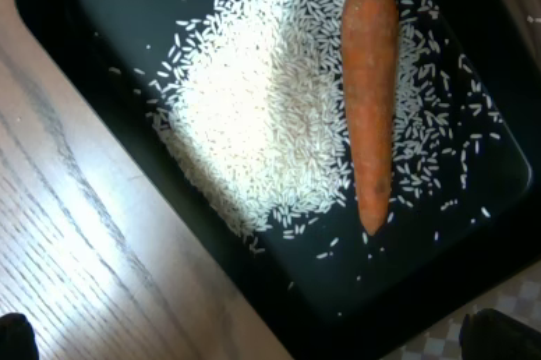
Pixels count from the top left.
Query: Tapping the black tray at (359, 302) on its left edge sends it which way, toward the centre or away from the centre of the image?
Result: Away from the centre.
Query: Would the orange carrot at (371, 10) mostly fit inside a crop of the image's left half?
Result: No.
Query: If I poke the orange carrot at (371, 10) on its right side, will it slide toward the centre of the photo?
Result: Yes.
